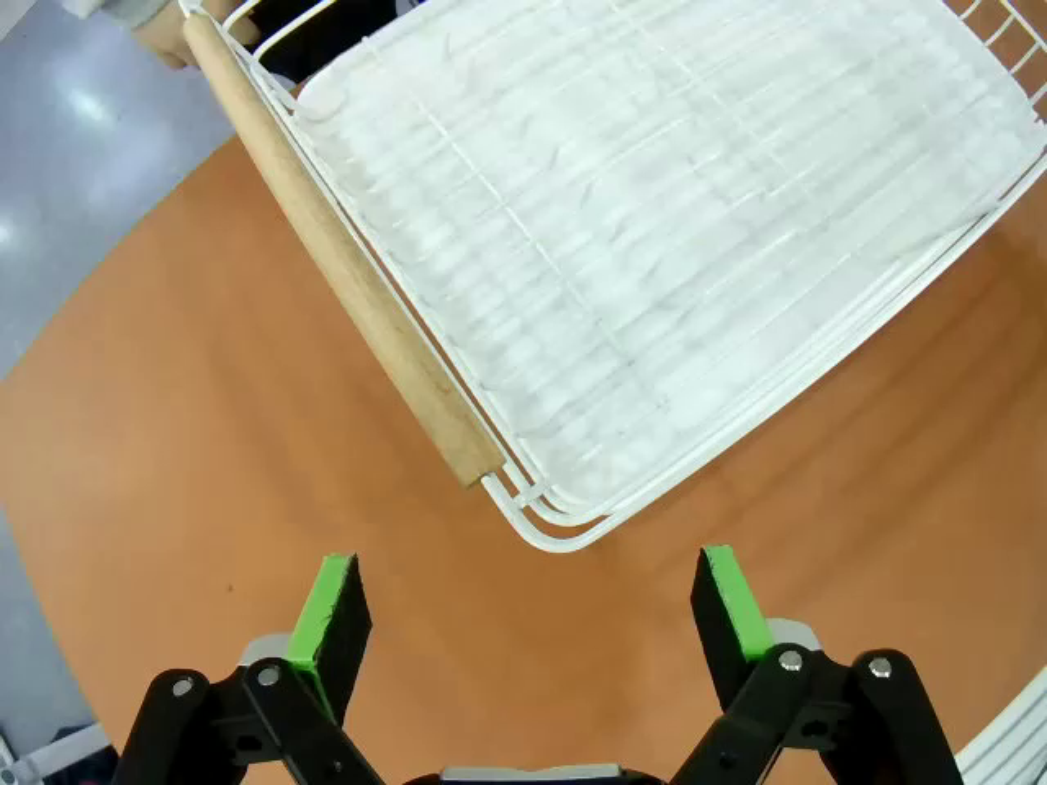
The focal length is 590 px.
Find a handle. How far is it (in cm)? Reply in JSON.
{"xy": [413, 367], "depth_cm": 16.4}
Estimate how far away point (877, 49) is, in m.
0.292
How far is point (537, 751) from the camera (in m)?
0.279
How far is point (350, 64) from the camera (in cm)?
32.7
